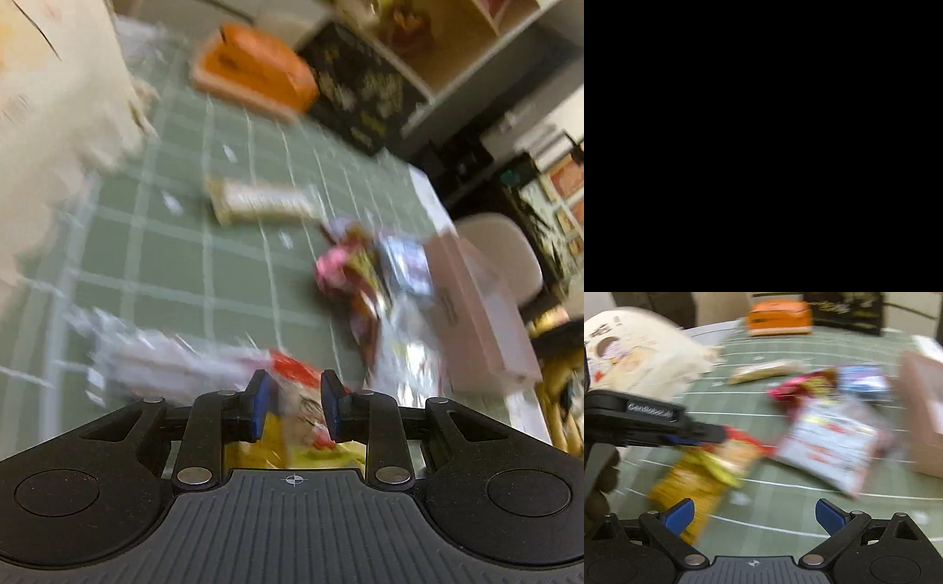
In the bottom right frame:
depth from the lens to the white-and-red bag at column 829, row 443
The white-and-red bag at column 829, row 443 has a depth from the camera of 20.2 cm.

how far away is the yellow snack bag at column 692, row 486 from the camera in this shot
From the look of it, the yellow snack bag at column 692, row 486 is 18.5 cm from the camera.

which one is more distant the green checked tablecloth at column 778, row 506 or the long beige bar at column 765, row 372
Of the green checked tablecloth at column 778, row 506 and the long beige bar at column 765, row 372, the more distant from the viewpoint is the long beige bar.

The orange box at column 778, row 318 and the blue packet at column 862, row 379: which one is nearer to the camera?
Out of the orange box at column 778, row 318 and the blue packet at column 862, row 379, closest to the camera is the blue packet.

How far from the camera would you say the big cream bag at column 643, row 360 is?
The scene depth at the big cream bag at column 643, row 360 is 29.9 cm.

